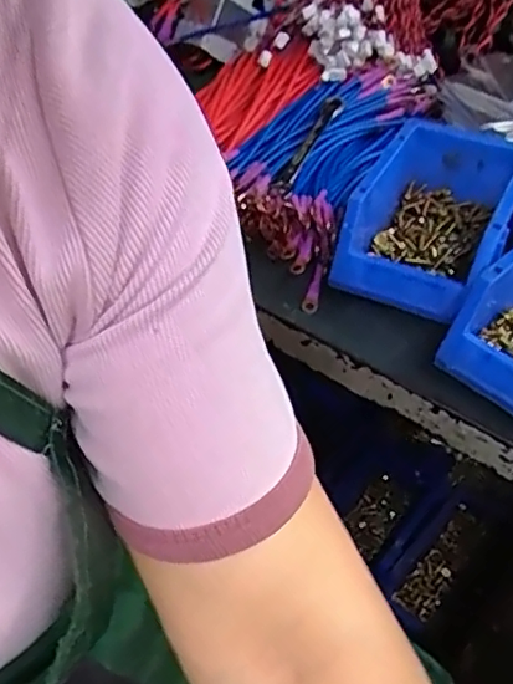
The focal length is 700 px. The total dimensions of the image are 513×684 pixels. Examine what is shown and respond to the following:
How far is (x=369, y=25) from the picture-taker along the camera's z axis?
0.657 m

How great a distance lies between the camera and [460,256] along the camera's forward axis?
0.534 m

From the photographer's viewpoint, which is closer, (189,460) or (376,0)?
(189,460)

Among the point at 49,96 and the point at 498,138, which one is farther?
the point at 498,138

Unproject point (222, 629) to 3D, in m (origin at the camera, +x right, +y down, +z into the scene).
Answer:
(-0.012, 0.100, 0.239)

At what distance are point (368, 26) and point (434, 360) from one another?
0.363 metres

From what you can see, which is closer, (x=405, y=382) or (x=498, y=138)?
(x=405, y=382)

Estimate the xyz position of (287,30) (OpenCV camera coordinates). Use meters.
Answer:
(0.031, -0.300, 0.694)

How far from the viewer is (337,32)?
658 mm

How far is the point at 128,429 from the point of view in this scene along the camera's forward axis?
221mm

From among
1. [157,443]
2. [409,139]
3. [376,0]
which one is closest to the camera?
[157,443]

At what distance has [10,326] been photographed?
198mm

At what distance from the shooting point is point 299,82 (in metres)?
0.666

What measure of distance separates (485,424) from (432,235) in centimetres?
17.4

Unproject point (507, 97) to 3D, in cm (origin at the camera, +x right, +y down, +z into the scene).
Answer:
(20.6, -19.9, 57.5)

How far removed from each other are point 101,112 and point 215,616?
0.165 m

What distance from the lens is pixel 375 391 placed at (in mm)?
490

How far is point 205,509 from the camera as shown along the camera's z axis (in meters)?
0.222

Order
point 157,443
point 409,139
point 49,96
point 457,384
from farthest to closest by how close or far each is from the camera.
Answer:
point 409,139 → point 457,384 → point 157,443 → point 49,96

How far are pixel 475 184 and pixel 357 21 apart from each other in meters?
0.214

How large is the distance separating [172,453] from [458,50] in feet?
2.071

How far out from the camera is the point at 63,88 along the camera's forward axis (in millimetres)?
194

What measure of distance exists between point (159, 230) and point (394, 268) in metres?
0.312
